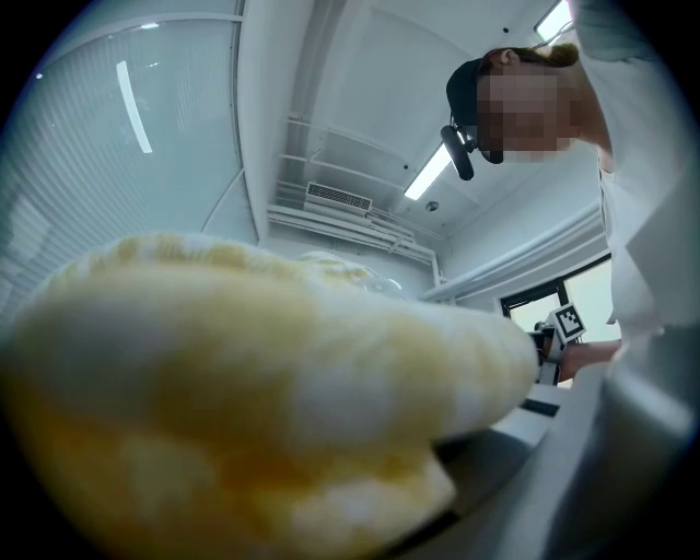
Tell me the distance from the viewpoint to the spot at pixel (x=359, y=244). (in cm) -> Approx. 295.1 centimetres.
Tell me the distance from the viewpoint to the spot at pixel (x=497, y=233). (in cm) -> Approx. 194.6 centimetres.
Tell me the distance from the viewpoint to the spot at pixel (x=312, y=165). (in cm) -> Approx. 206.8 centimetres.
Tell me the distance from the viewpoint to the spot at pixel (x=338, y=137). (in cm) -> Approx. 174.2 centimetres.
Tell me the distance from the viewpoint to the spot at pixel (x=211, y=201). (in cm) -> Approx. 84.2 centimetres.
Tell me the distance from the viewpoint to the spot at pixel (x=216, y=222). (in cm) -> Approx. 96.3 centimetres.
